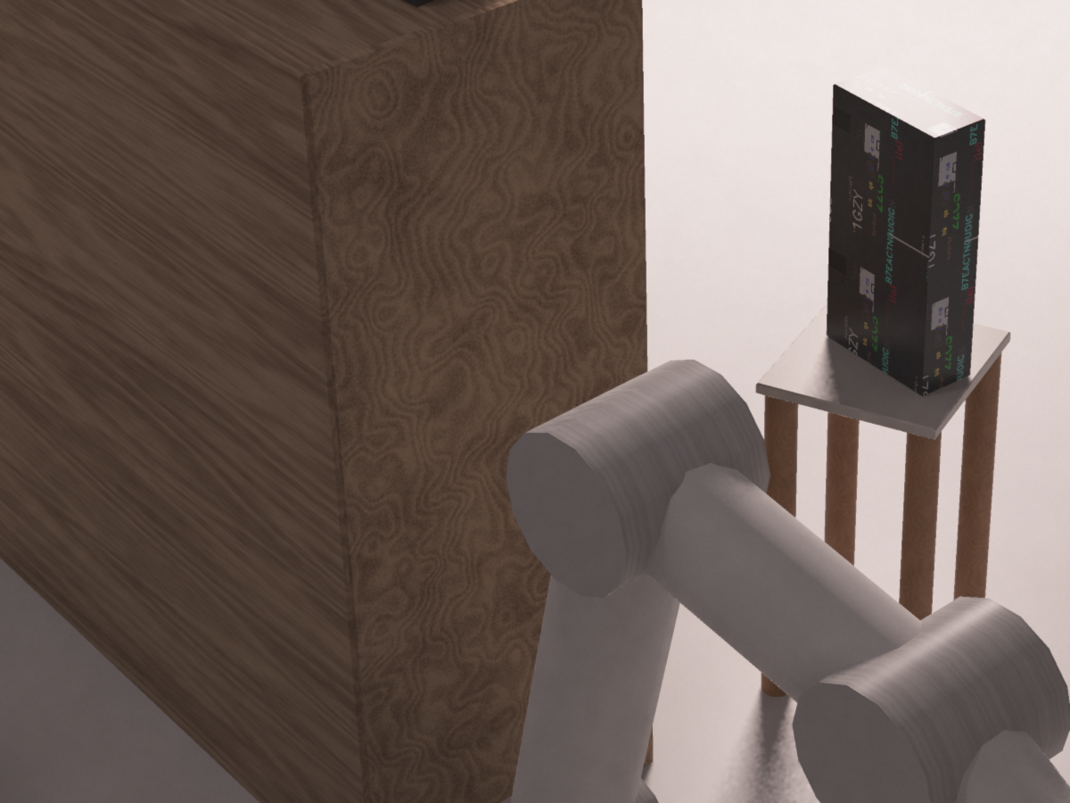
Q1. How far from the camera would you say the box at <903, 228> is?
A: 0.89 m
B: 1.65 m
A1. B: 1.65 m

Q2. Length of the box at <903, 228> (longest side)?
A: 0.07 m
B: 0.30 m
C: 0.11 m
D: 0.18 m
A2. D: 0.18 m

